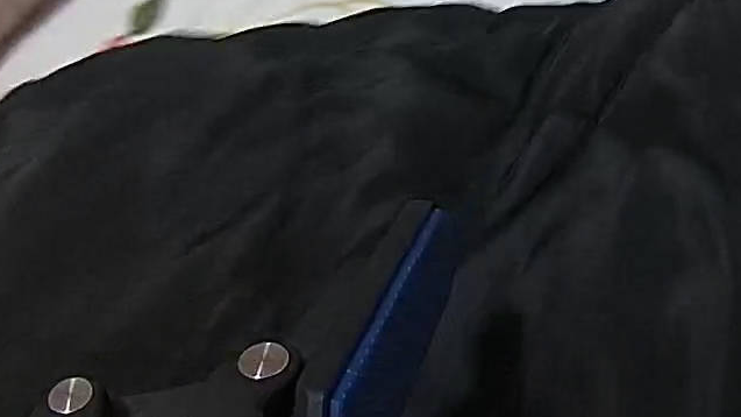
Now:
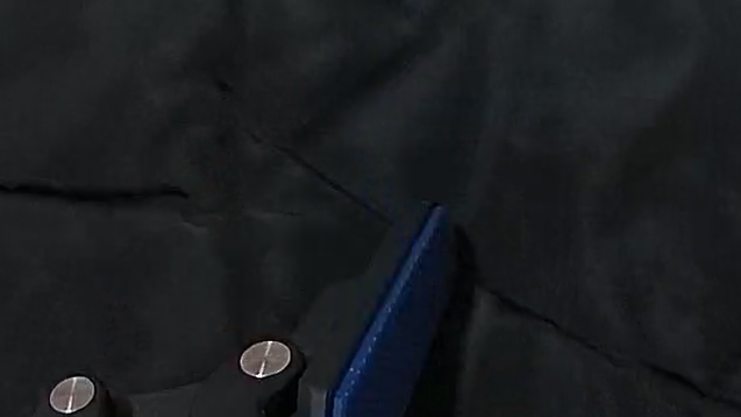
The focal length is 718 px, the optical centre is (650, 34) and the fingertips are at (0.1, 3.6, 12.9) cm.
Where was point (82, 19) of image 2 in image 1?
[133, 159]
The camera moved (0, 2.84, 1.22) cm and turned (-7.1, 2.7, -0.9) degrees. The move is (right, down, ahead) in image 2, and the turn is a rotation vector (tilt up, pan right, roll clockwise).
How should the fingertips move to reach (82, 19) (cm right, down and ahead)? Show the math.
Match in image 1: (133, 159)
Lens distortion: too large to triangulate
Estimated depth ≈ 14.2 cm
Right of the camera ≈ -14.6 cm
Down from the camera ≈ -0.4 cm
From the fingertips = (right, down, depth) − fingertips = (-14.6, -0.4, 14.2) − (0.1, 3.6, 12.9) = (-14.7, -4.0, 1.3) cm
Would closing now pinch that exact spot? no
